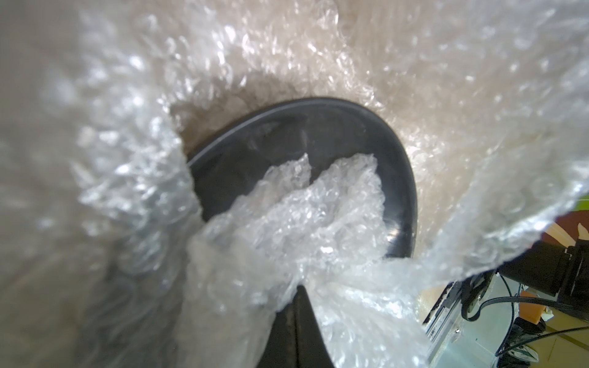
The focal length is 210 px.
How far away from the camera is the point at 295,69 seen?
83 millimetres

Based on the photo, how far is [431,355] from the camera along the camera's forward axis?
0.787ft

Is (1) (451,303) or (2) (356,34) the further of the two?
(1) (451,303)

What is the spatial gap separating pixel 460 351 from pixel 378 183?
366 mm

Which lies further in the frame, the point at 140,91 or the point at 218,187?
the point at 218,187

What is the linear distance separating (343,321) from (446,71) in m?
0.127

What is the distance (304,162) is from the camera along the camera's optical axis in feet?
0.304

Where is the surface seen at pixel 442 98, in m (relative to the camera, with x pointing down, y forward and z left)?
(-0.039, 0.104, -0.075)

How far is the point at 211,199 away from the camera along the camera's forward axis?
3.01 inches

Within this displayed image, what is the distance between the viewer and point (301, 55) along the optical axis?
0.081m

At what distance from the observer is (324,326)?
3.97 inches

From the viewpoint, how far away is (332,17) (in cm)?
8.1

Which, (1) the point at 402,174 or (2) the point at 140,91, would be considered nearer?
(2) the point at 140,91

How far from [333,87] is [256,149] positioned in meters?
0.045

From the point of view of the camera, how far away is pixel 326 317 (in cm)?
10.1

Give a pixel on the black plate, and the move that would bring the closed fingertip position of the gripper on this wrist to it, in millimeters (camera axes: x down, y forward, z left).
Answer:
(318,140), offset (-68, -3, -11)

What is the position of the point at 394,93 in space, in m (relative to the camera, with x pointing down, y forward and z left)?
(-0.042, 0.104, -0.051)

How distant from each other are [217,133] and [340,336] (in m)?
0.111
